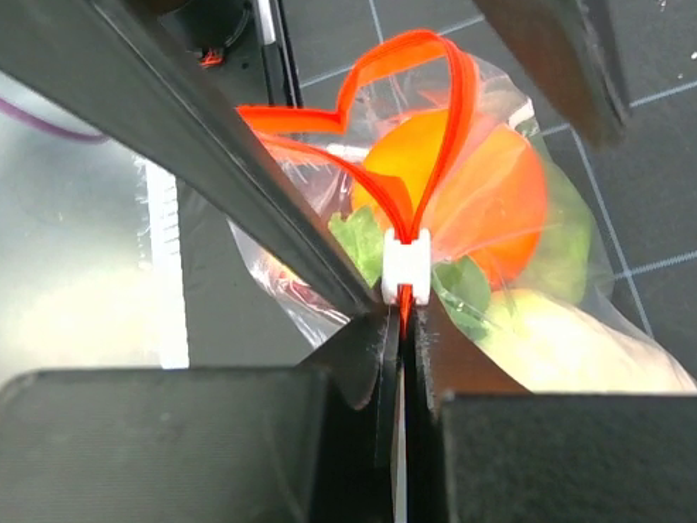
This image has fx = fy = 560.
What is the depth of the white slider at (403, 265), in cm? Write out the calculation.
Real span: about 1.0 cm
Endpoints: (381, 265), (432, 267)
Span in the image = sqrt((432 - 381)^2 + (267 - 265)^2) = 51 px
Depth = focal length * real span / span in the image = 560 * 1.0 / 51 = 11.0 cm
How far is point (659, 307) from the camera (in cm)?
32.0
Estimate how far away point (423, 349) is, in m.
0.090
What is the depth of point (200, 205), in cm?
41.9
